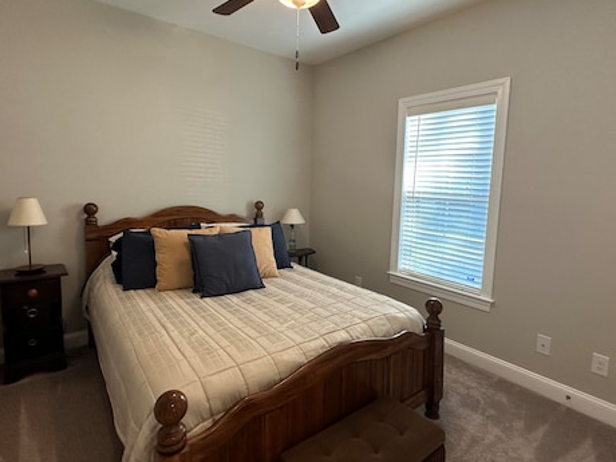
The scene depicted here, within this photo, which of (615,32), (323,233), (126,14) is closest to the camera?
(615,32)

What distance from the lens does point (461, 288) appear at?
9.18 feet

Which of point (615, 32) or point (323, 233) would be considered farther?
point (323, 233)

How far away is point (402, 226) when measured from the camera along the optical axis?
322 centimetres

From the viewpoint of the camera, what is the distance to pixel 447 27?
2.69 m

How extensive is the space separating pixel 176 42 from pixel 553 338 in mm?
3753

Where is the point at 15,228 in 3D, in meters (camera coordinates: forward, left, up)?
(2.61, 2.13, 0.03)

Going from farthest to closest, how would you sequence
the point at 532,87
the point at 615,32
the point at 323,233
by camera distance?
the point at 323,233 > the point at 532,87 > the point at 615,32

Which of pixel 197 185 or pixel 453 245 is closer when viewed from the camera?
pixel 453 245

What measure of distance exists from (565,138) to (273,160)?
2623 millimetres

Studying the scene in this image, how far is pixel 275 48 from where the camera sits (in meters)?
3.52

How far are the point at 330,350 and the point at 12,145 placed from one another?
263cm

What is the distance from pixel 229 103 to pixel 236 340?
2.54 metres

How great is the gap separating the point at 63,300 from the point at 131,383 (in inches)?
72.7

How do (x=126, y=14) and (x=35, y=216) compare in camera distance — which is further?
(x=126, y=14)

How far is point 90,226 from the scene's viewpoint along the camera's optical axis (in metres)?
2.82

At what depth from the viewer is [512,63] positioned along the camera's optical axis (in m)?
2.36

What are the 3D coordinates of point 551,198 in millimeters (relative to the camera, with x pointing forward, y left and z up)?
(2250, -1597, 216)

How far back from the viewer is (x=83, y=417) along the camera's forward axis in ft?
6.95

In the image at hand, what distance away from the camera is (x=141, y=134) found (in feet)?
9.84

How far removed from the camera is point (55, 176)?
269 centimetres

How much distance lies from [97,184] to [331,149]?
89.2 inches

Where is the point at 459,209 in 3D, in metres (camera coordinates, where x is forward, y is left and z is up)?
(2.76, -1.22, 0.18)
